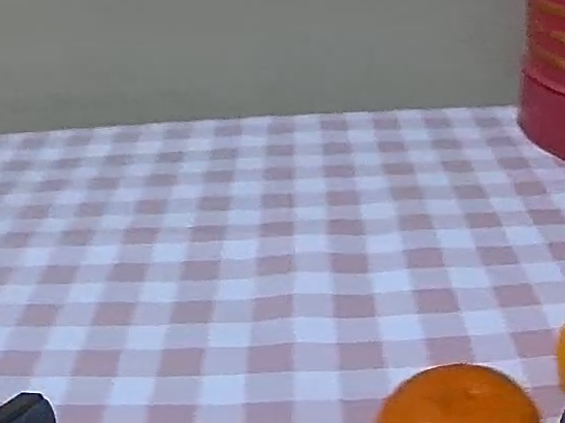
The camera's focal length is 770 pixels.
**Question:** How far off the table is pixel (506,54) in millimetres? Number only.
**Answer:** 24

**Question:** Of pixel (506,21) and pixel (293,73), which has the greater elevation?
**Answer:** pixel (506,21)

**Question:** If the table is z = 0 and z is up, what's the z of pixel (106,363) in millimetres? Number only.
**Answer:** 0

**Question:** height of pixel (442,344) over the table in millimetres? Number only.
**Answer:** 0

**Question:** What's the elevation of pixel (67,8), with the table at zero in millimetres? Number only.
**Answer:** 67

